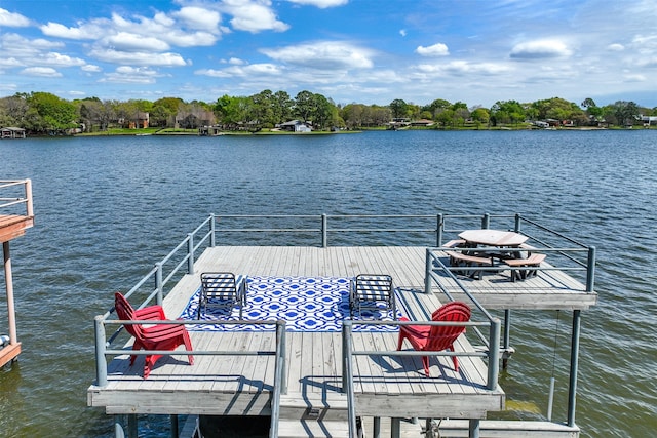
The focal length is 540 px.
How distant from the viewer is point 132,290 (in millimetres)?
8328

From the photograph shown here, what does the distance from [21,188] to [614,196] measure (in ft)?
164

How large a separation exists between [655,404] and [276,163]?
6025cm

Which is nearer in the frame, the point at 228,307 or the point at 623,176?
the point at 228,307

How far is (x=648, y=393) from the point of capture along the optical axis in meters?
14.6

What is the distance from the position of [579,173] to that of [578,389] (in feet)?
158

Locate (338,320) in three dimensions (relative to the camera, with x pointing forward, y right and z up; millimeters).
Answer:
(10227, 185, -1930)

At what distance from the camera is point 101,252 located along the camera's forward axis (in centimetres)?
2584

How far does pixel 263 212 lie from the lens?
36.1m

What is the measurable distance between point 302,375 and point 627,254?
22889mm

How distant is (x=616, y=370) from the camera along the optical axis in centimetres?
1573

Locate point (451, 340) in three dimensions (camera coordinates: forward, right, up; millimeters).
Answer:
(8016, 1826, -1803)

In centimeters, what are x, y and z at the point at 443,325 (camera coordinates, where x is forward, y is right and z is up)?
(762, 163, -151)

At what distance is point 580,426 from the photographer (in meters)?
13.2

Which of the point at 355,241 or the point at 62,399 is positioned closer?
the point at 62,399

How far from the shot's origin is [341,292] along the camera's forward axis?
11.8m

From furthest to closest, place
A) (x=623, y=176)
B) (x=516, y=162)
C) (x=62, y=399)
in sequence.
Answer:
(x=516, y=162), (x=623, y=176), (x=62, y=399)

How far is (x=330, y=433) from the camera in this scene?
288 inches

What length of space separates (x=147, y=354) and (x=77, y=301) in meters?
14.1

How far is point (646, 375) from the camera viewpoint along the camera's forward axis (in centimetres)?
1545

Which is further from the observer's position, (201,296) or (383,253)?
(383,253)

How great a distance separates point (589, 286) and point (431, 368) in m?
4.95

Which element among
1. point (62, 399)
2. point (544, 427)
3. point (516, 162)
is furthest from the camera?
point (516, 162)
